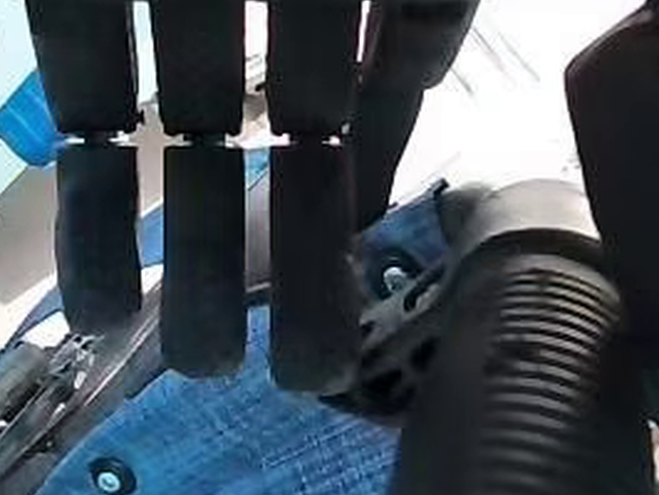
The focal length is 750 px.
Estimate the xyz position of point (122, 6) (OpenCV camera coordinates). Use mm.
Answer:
(-31, -36, 111)

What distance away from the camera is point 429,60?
0.12 meters

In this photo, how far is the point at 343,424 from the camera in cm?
15.0

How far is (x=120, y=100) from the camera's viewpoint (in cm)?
12.3

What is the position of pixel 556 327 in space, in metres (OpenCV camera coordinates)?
(0.024, 0.009, 0.082)

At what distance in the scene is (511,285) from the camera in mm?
90

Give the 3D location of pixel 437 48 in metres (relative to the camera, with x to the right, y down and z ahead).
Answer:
(0.017, -0.032, 0.122)

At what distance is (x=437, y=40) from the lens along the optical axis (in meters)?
0.12

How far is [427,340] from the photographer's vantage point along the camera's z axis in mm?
117

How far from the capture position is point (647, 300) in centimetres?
7.7

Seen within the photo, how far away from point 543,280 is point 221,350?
0.06 m

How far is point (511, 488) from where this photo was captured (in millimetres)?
61

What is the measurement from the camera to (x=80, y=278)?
12.6cm
